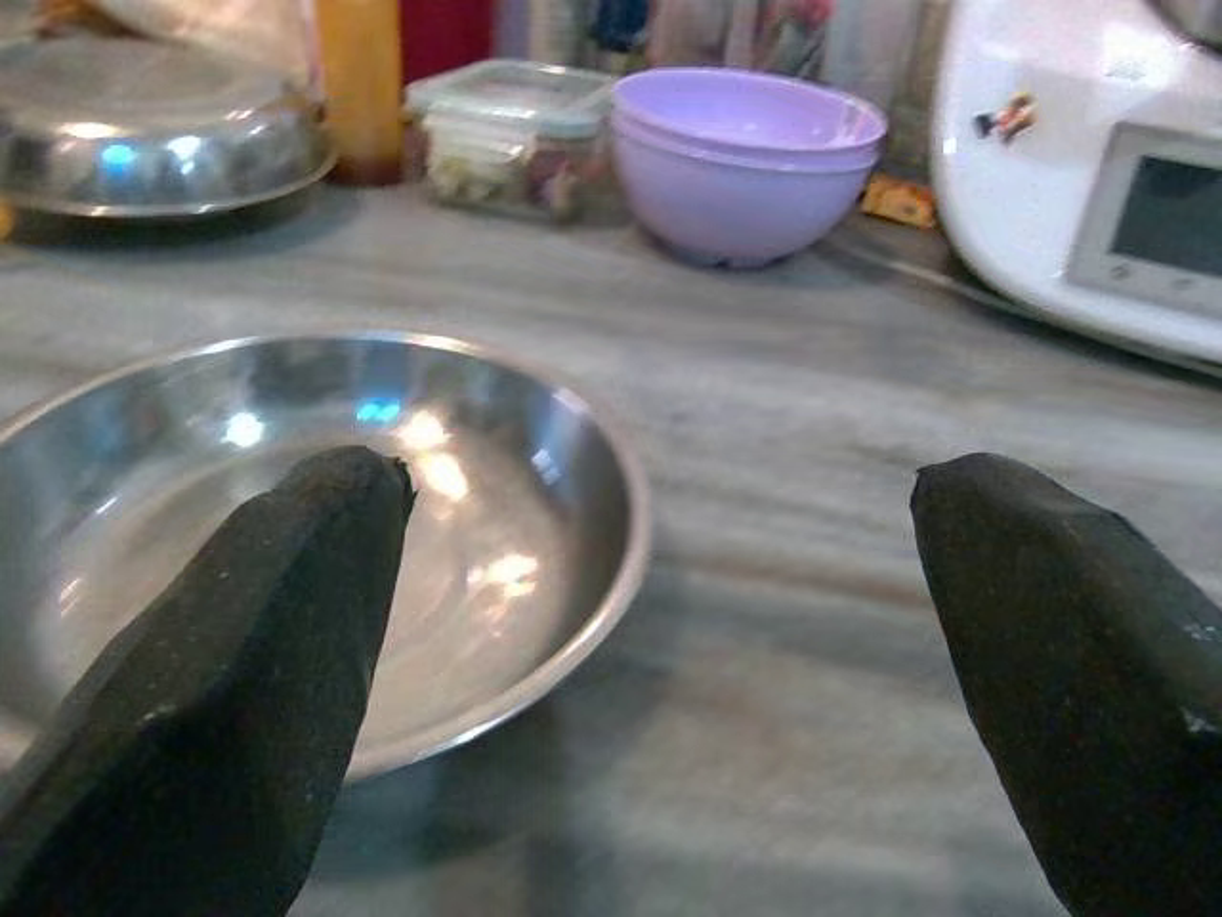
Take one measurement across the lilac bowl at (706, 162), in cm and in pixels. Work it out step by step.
True size ~ 12.6 cm
Opposite edges: (612, 147), (862, 189)
Apparent size = sqrt((862 - 612)**2 + (189 - 147)**2) = 254 px
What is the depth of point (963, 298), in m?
0.393
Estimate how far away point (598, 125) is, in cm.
39.8
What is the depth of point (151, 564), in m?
0.182
